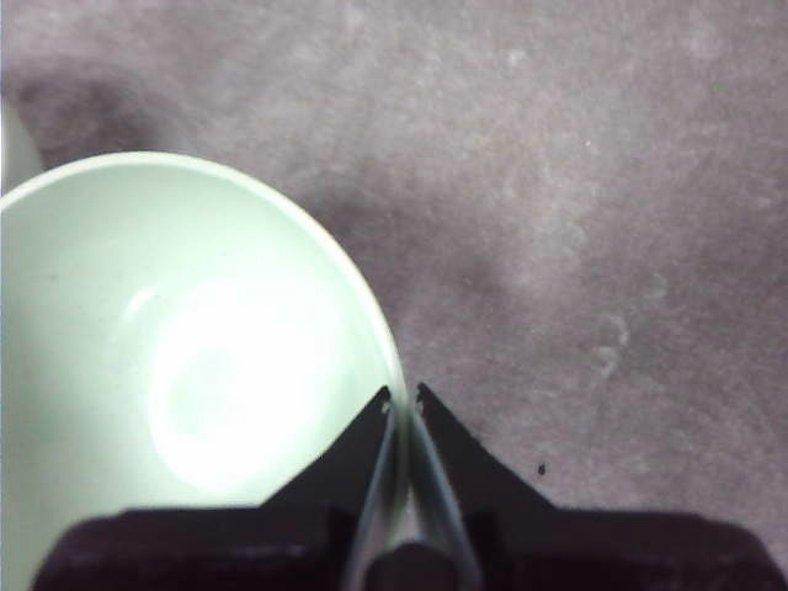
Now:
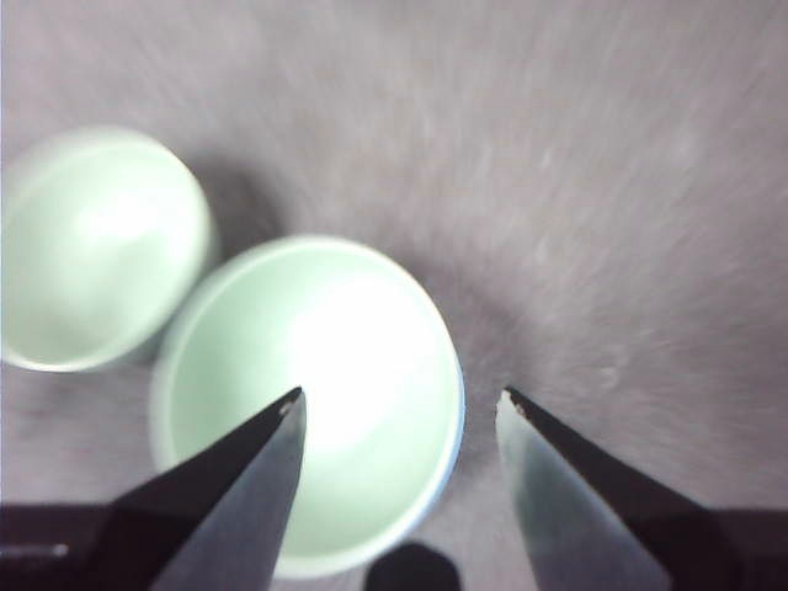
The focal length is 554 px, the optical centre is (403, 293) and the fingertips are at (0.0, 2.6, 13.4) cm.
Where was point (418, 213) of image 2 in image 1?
[339, 137]
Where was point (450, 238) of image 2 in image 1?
[384, 170]
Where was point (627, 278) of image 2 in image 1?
[629, 220]
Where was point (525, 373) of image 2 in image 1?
[490, 358]
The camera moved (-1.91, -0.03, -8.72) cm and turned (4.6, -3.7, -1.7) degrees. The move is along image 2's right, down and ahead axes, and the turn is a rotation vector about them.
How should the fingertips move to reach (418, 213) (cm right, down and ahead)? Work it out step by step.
Same point in image 1: (339, 137)
Lens distortion: small
Corrected for the turn = (339, 137) rotated by (-4.6, 3.7, 1.7) degrees = (380, 183)
Parallax in x = 380 - 418 = -38 px
Pixels from centre = 380 - 403 = -23 px
Depth = (focal length · move right - pixels from centre · move ahead) / parallax = (554 · (-1.91) - (-23) · (-8.72)) / (-38) = (-1058.14 - 200.56) / (-38) = -1258.7 / (-38) = 33.1 cm
Right of the camera = (x - centre x) · depth / focal length = (418 - 403) · 33.1 / 554 = 0.9 cm
Down from the camera = (y - centre y) · depth / focal length = (213 - 293) · 33.1 / 554 = -4.8 cm
Offset = (right, down, depth) - fingertips = (0.9, -4.8, 33.1) - (0.0, 2.6, 13.4) = (0.9, -7.4, 19.7) cm
Would the fingertips close on that exact spot? no
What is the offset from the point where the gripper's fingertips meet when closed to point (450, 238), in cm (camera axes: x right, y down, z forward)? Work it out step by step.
Same point in image 1: (384, 170)
Lens distortion: small
Corrected for the turn = (384, 170) rotated by (-4.6, 3.7, 1.7) degrees = (423, 216)
Parallax in x = 423 - 450 = -27 px
Pixels from centre = 423 - 403 = 20 px
Depth = (focal length · move right - pixels from centre · move ahead) / parallax = (554 · (-1.91) - 20 · (-8.72)) / (-27) = (-1058.14 - (-174.4)) / (-27) = -883.74 / (-27) = 32.7 cm
Right of the camera = (x - centre x) · depth / focal length = (450 - 403) · 32.7 / 554 = 2.8 cm
Down from the camera = (y - centre y) · depth / focal length = (238 - 293) · 32.7 / 554 = -3.2 cm
Offset = (right, down, depth) - fingertips = (2.8, -3.2, 32.7) - (0.0, 2.6, 13.4) = (2.8, -5.8, 19.3) cm
Would the fingertips close on that exact spot? no
